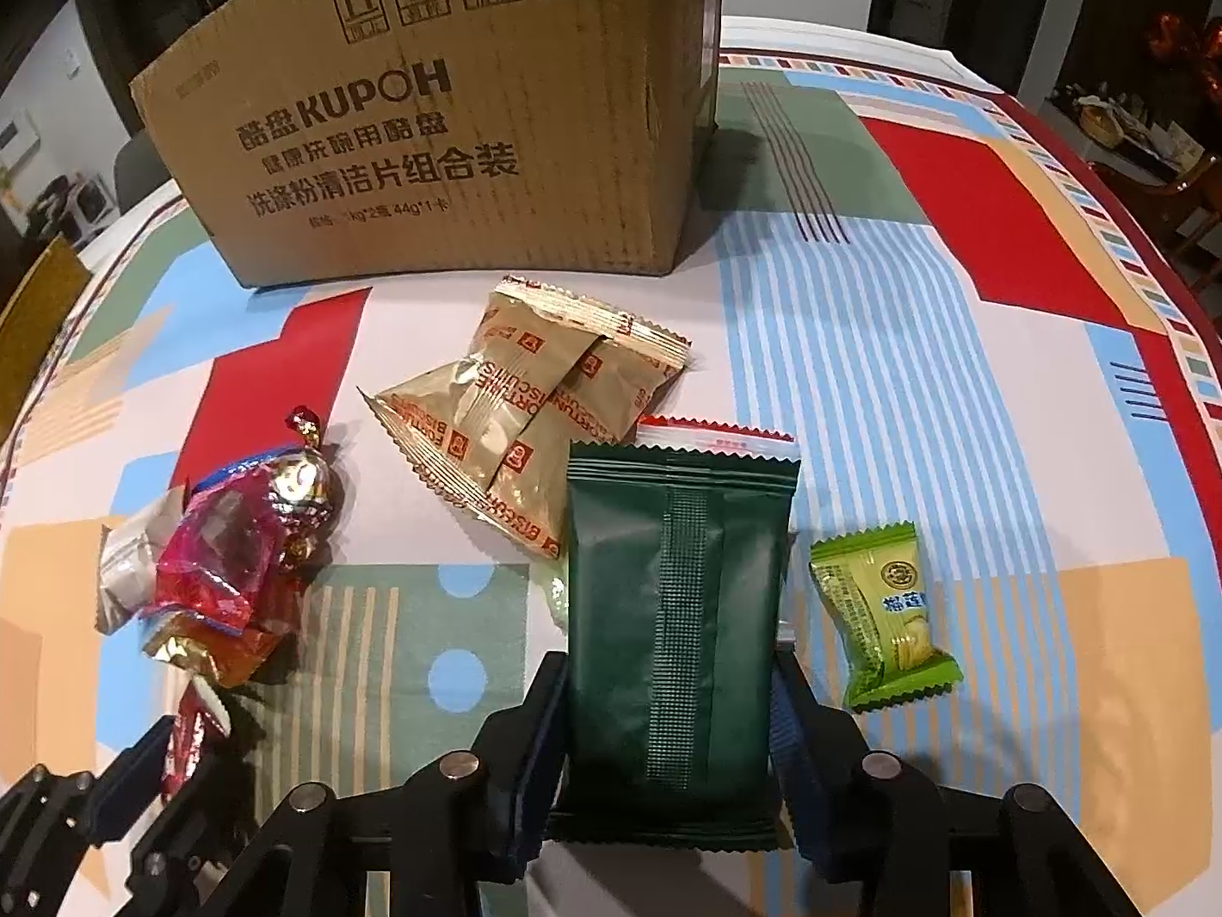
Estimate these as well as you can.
Query: Scanning the image left to right, which of the little lime-green packet seen at (x=867, y=575) or the dark green snack pack would the arm reach last?
Result: the little lime-green packet
Query: Moving the center of a region of interest from the little lime-green packet seen at (x=867, y=575) over to the dark green snack pack, is the horizontal move to the left or right?
Result: left
